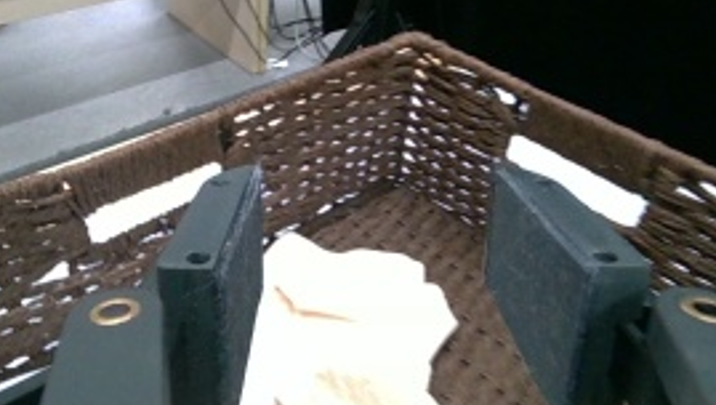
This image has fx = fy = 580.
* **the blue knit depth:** Not visible
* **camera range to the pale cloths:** 27.8cm
